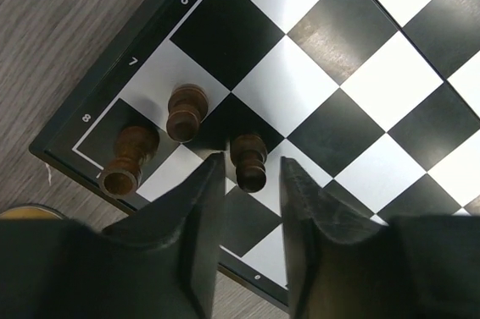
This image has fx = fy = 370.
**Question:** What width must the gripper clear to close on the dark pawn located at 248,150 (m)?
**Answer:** Roughly 0.013 m

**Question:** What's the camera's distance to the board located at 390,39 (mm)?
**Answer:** Roughly 145 mm

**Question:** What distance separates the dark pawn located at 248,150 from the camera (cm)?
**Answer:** Roughly 14.9 cm

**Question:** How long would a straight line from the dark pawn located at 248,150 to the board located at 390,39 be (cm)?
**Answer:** Roughly 7.2 cm

